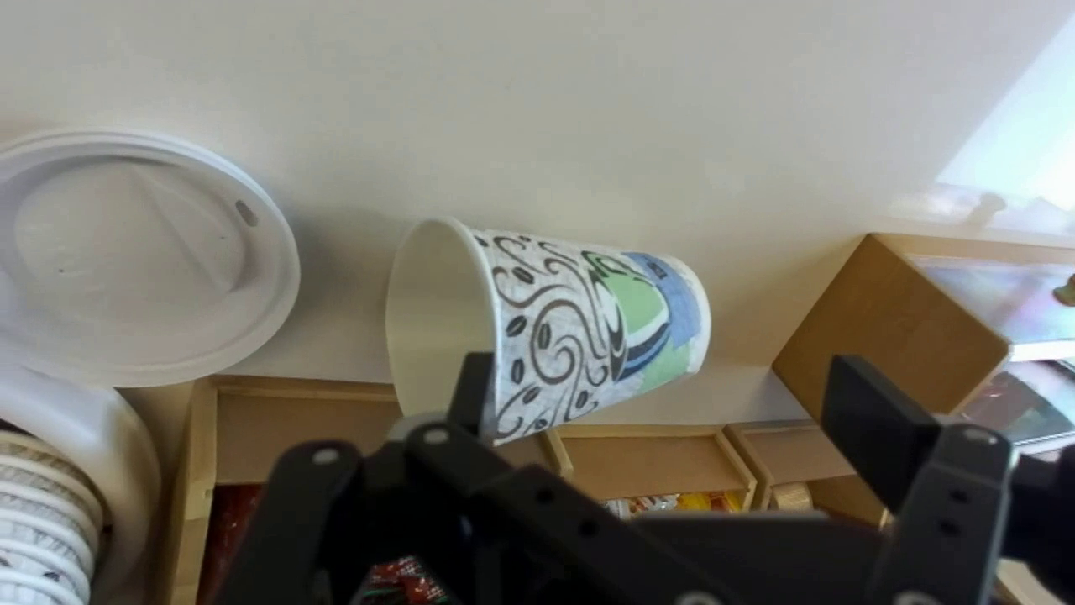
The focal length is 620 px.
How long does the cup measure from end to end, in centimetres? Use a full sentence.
The estimate for the length of the cup is 13.2 centimeters.
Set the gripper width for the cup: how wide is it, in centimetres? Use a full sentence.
The cup is approximately 7.1 centimeters in width.
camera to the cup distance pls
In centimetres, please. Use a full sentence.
The cup sits 21.1 centimeters from the camera.
